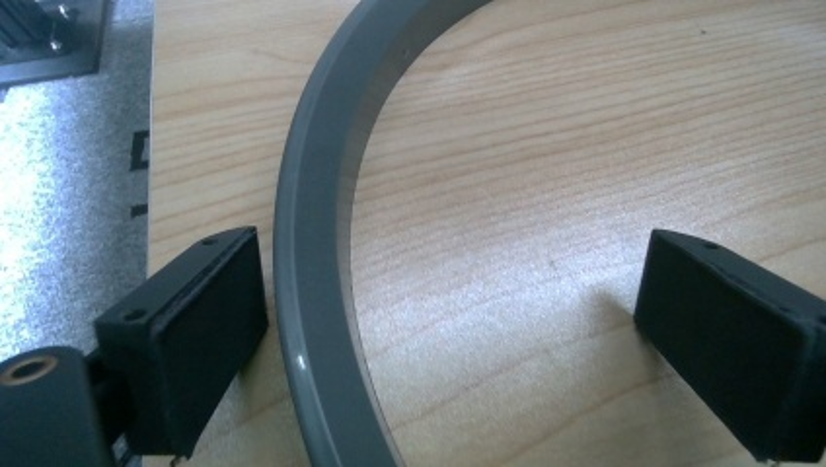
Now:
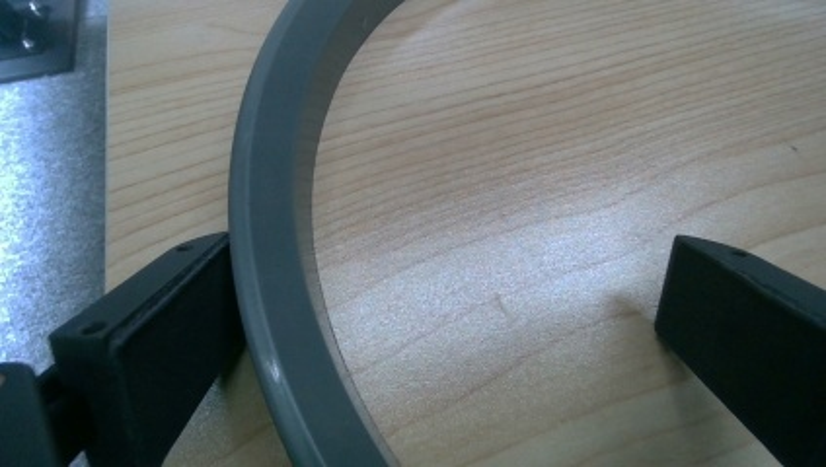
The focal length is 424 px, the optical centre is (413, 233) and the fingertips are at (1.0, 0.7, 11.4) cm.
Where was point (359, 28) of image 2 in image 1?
[400, 60]
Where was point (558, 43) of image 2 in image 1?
[606, 81]
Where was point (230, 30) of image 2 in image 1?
[274, 57]
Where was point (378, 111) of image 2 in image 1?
[421, 146]
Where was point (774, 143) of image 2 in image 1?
out of view
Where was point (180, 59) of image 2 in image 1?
[223, 85]
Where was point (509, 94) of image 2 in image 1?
[556, 132]
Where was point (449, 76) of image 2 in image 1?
[494, 112]
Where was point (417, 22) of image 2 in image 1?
[461, 54]
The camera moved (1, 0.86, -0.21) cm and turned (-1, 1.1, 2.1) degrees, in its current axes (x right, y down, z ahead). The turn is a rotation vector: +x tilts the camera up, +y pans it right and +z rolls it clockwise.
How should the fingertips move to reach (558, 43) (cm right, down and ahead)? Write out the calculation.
Same point in image 1: (606, 81)
Lens distortion: small
Without the rotation = (606, 81) rotated by (1, -1.1, -2.1) degrees = (592, 67)
Disparity in x = 592 − 558 = 34 px
Pixels from centre = 592 − 413 = 179 px
Depth = (focal length × move right − pixels from centre × move ahead) / disparity = (424 × 1 − 179 × (-0.21)) / 34 = (424 − (-37.59)) / 34 = 461.59 / 34 = 13.6 cm
Right of the camera = (x − centre x) × depth / focal length = (558 − 413) × 13.6 / 424 = 4.7 cm
Down from the camera = (y − centre y) × depth / focal length = (43 − 233) × 13.6 / 424 = -6.1 cm
From the fingertips = (right, down, depth) − fingertips = (4.7, -6.1, 13.6) − (1.0, 0.7, 11.4) = (3.7, -6.8, 2.2) cm
Between the fingers? no
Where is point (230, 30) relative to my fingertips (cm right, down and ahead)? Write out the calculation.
Same point in image 1: (274, 57)
Lens distortion: small
Without the rotation = (274, 57) rotated by (1, -1.1, -2.1) degrees = (257, 53)
Disparity in x = 257 − 230 = 27 px
Pixels from centre = 257 − 413 = -156 px
Depth = (focal length × move right − pixels from centre × move ahead) / disparity = (424 × 1 − (-156) × (-0.21)) / 27 = (424 − 32.76) / 27 = 391.24 / 27 = 14.5 cm
Right of the camera = (x − centre x) × depth / focal length = (230 − 413) × 14.5 / 424 = -6.3 cm
Down from the camera = (y − centre y) × depth / focal length = (30 − 233) × 14.5 / 424 = -6.9 cm
From the fingertips = (right, down, depth) − fingertips = (-6.3, -6.9, 14.5) − (1.0, 0.7, 11.4) = (-7.3, -7.6, 3.1) cm
Between the fingers? no
